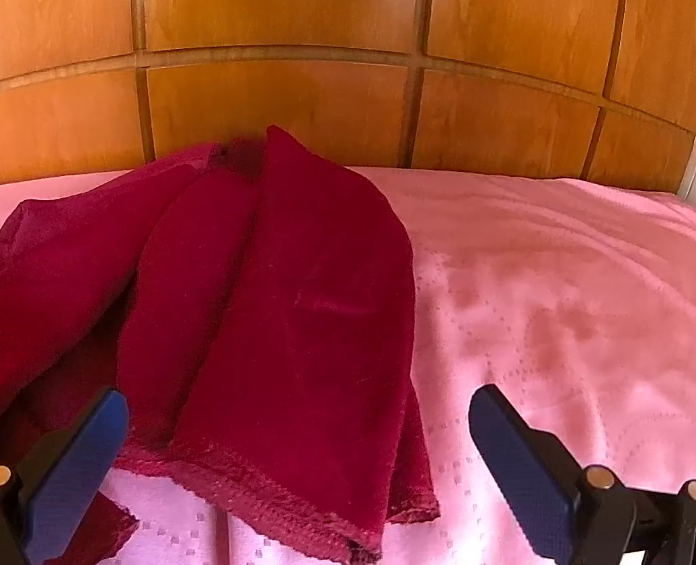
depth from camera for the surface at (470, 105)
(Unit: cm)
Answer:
About 55.7 cm from the camera.
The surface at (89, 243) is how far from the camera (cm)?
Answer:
Looks like 26.5 cm.
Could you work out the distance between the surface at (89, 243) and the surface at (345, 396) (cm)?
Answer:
That's roughly 22.0 cm.
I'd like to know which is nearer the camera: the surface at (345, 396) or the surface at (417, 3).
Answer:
The surface at (345, 396), it seems.
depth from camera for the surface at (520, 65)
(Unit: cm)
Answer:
The depth is 51.9 cm.
